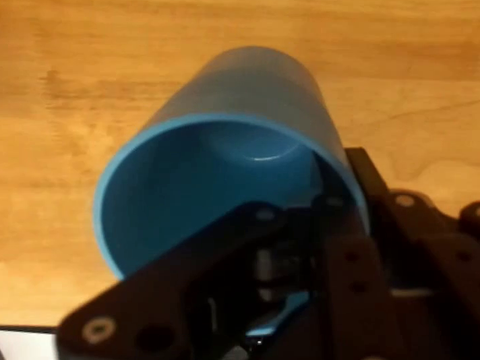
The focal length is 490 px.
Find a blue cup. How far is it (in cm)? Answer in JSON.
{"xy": [227, 149], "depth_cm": 22.0}
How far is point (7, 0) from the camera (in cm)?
26.2
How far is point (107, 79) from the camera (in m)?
0.284
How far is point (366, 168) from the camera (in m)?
0.152
